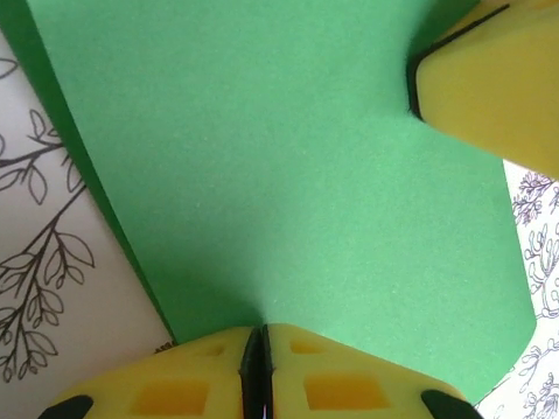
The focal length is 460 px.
how far ahead along the gripper direction is the paper seen at <253, 107>
Answer: About 0.9 centimetres
Operator question: how far should I jog the arm left/right and up/down to center on the paper seen at <253, 107>?
Answer: Left 0.0 centimetres; up 4.8 centimetres
